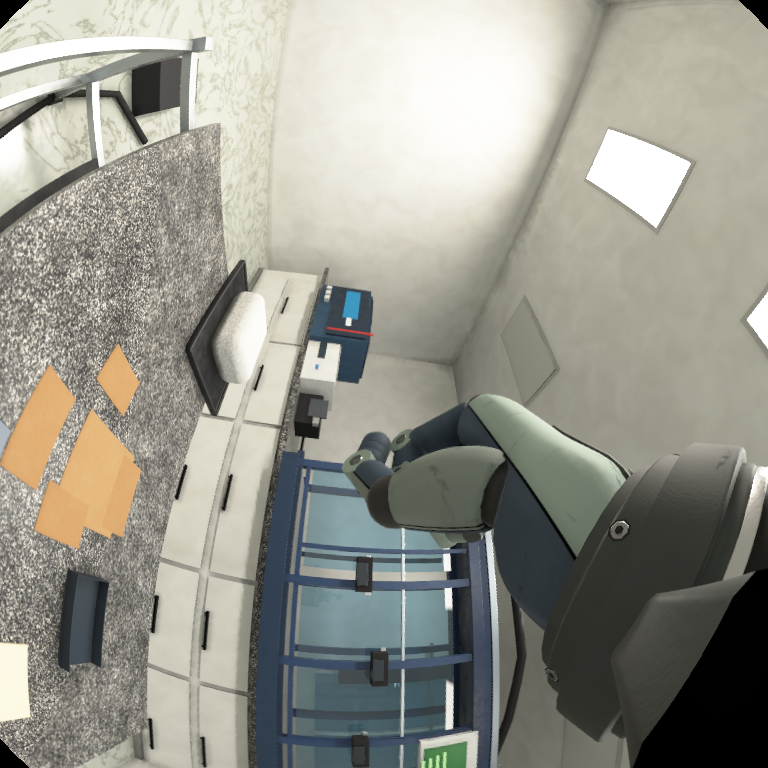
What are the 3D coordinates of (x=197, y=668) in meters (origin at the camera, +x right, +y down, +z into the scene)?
(-1.176, 1.793, 1.148)

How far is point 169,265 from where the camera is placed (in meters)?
0.66

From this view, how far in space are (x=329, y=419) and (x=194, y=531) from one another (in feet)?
9.17

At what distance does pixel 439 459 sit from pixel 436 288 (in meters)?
4.49

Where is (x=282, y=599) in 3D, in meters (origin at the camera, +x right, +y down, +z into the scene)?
(-0.600, 1.274, 1.494)

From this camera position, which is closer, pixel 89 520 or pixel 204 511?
pixel 89 520

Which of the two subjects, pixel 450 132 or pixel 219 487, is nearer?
pixel 219 487

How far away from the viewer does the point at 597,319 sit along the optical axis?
215.8 cm

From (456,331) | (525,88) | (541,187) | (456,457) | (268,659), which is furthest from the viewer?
(456,331)

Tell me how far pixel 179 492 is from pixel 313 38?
14.110ft

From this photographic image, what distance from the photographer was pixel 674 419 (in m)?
1.35

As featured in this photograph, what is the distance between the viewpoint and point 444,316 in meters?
4.70

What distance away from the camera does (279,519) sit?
70.21 inches

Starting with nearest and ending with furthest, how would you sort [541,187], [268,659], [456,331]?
[268,659] → [541,187] → [456,331]

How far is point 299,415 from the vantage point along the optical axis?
2566 mm

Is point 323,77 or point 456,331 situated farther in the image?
point 456,331

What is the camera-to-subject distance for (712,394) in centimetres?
107.9

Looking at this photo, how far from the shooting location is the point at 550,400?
272.2 centimetres

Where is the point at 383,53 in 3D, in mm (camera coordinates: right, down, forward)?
(-5, -3295, 1896)

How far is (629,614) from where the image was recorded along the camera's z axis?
25 millimetres

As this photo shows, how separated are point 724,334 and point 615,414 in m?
1.03

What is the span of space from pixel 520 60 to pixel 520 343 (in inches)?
129.68

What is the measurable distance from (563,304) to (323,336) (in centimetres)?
232.0
